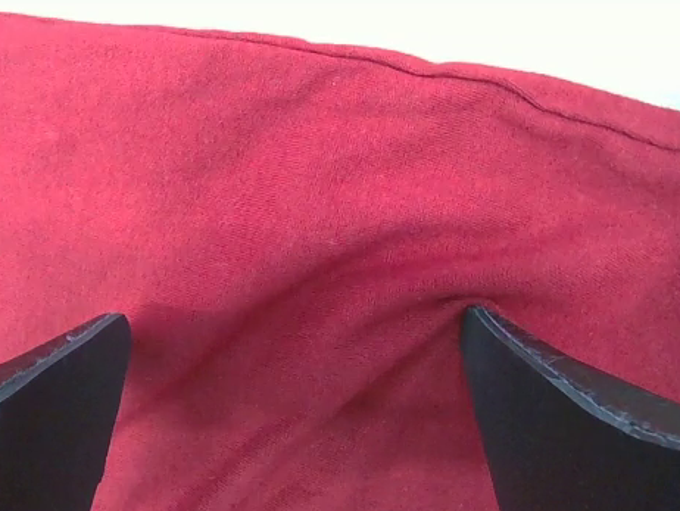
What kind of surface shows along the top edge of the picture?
A plain white surface

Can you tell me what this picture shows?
A close-up of wrinkled red fabric with a stitched hem on a white surface, with two dark gripper fingers reaching in from the lower corners.

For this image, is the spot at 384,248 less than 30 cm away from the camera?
yes

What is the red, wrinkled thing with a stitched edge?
A piece of fabric

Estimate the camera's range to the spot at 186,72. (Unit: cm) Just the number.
15.2

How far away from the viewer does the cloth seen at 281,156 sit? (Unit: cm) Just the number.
15.3

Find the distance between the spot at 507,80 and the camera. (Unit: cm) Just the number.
14.7

